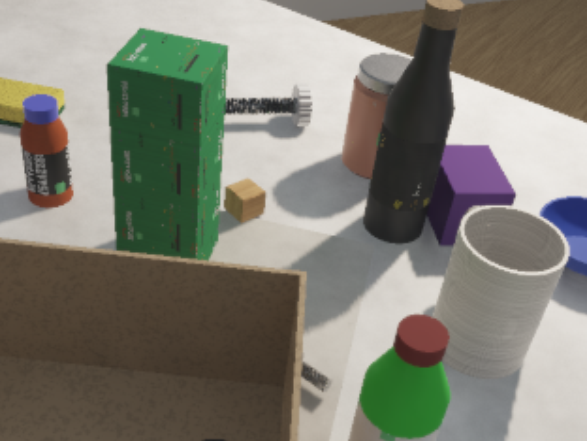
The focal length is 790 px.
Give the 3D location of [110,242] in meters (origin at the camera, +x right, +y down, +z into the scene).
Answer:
(-0.169, 0.020, 0.727)

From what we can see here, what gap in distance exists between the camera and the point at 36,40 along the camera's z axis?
101.7 cm

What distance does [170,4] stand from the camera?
1142 mm

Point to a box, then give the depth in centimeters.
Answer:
(465, 189), 74.0 centimeters

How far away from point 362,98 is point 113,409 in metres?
0.397

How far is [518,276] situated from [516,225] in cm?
8.0

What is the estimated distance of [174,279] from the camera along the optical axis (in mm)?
545

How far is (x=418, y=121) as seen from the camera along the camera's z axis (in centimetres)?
68.5

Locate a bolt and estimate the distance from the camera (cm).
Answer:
(277, 106), 89.7 cm

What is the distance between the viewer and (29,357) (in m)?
0.602

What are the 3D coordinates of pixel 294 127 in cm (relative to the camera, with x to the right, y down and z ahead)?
(0.1, -10.7, 91.7)

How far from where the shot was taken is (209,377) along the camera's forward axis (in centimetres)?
60.7

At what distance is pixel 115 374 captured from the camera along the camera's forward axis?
0.601 m

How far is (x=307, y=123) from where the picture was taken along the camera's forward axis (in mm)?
904
